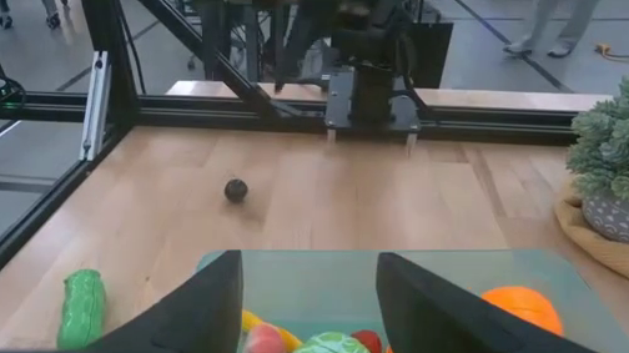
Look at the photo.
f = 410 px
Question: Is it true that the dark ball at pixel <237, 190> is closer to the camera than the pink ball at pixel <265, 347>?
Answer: No.

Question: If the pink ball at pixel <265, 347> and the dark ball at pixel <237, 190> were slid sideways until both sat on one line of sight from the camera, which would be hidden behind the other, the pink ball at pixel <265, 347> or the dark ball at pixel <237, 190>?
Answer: The dark ball.

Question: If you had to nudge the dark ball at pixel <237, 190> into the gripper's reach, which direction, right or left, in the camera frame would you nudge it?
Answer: Right.

